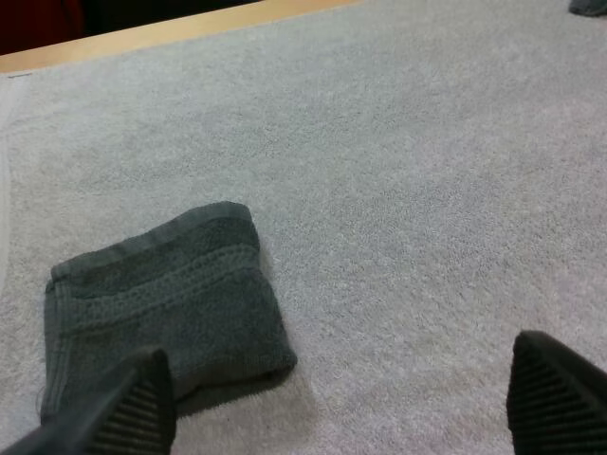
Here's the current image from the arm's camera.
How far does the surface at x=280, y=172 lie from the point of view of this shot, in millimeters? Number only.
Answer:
459
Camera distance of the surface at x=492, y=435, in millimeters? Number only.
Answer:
305
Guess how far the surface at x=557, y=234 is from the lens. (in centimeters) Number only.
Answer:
39.0
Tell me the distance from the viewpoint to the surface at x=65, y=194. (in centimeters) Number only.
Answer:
46.8
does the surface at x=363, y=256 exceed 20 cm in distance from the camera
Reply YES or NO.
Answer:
YES
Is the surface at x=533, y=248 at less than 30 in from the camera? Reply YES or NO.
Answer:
YES
